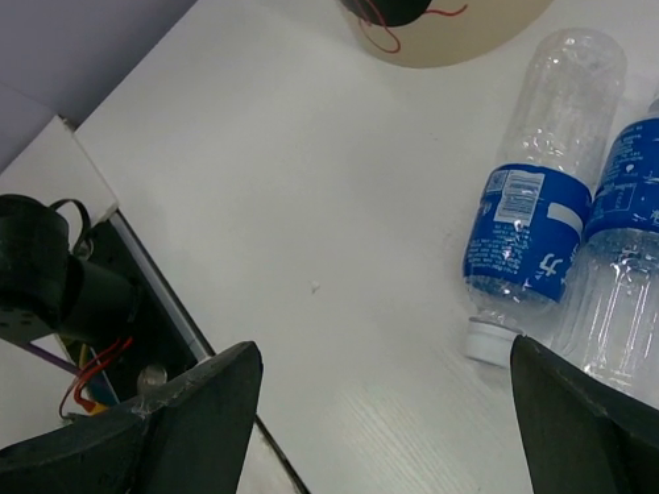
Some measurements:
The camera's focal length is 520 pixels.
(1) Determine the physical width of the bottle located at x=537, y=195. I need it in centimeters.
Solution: Roughly 5.9 centimeters.
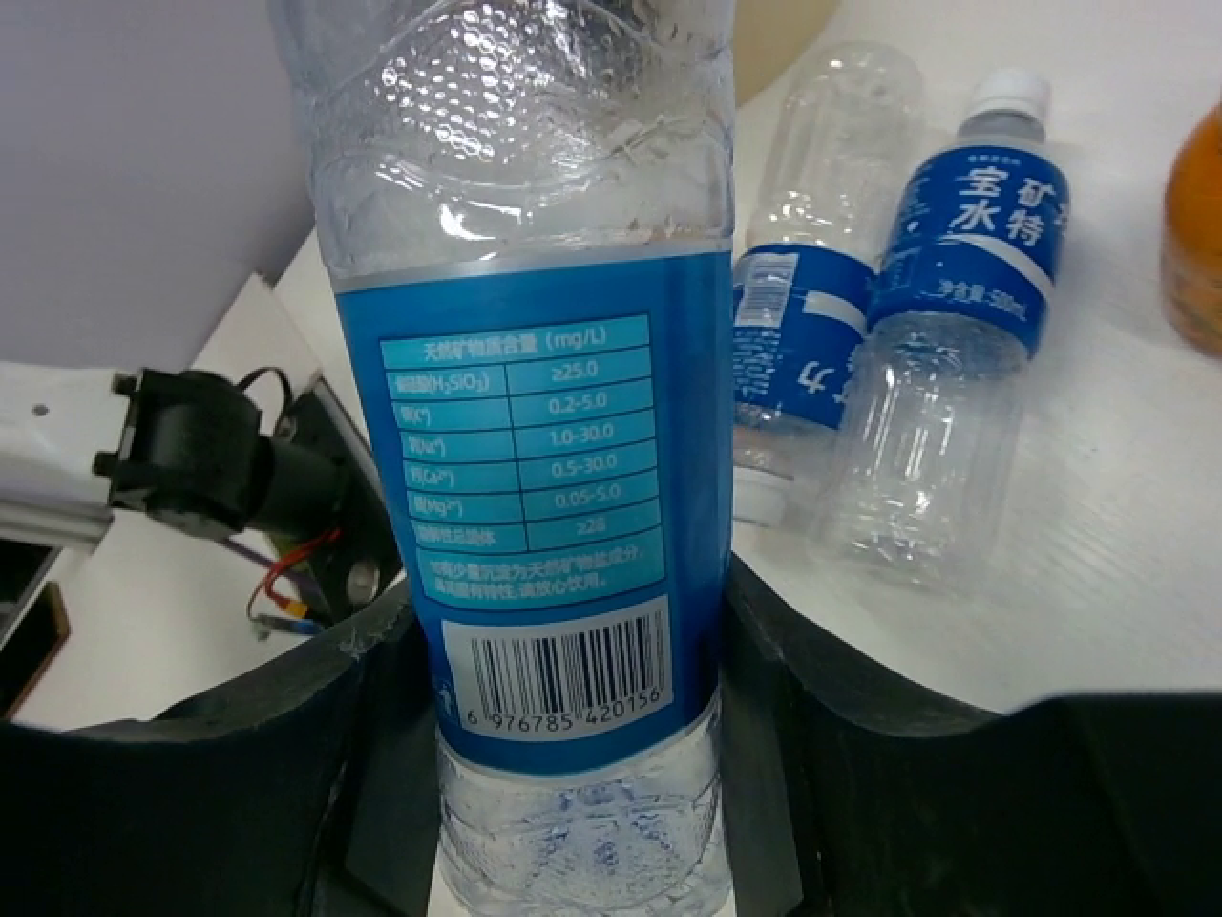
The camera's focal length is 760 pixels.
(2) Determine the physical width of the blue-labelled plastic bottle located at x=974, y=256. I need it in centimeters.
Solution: Roughly 5.9 centimeters.
